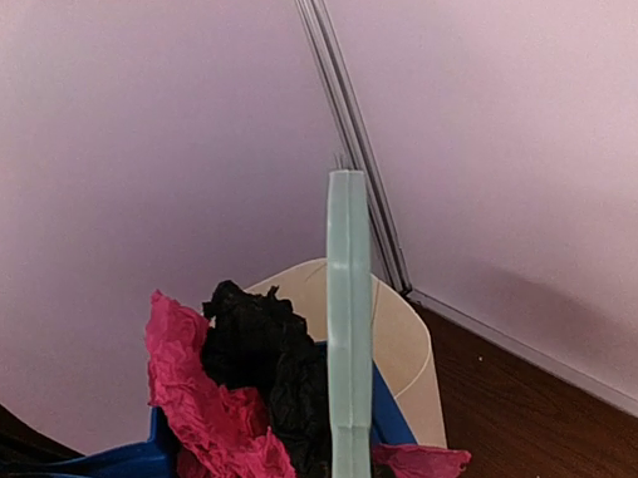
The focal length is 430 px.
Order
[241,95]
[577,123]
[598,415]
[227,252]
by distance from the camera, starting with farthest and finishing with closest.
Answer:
1. [227,252]
2. [241,95]
3. [598,415]
4. [577,123]

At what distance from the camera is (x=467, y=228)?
22.03 inches

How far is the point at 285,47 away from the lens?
0.579 metres

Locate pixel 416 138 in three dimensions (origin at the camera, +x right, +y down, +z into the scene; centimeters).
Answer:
(13.2, -13.8, 56.2)

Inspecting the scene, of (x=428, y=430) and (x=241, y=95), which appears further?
(x=241, y=95)

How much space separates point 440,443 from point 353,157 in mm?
479

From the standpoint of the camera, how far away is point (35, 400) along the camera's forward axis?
48.9 cm

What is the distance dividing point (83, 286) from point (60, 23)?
33.8 centimetres

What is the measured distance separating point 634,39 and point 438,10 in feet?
0.721

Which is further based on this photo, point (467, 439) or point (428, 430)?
point (467, 439)

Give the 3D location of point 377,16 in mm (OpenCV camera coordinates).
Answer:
(72, -288, 497)

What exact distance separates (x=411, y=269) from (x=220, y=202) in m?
0.353

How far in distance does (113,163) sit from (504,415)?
0.585m

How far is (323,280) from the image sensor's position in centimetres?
41.1

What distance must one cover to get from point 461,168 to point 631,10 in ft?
0.980

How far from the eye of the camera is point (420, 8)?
0.430m

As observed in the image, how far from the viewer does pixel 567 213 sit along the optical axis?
0.400 metres

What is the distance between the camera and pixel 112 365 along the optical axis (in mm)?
545

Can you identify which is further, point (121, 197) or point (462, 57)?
point (121, 197)

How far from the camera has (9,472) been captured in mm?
114

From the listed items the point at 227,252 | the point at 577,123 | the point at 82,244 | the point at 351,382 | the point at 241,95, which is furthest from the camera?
the point at 227,252

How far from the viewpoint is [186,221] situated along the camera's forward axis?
0.567 meters

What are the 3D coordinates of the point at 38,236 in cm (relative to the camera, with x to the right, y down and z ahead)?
(-35.5, -0.7, 46.0)
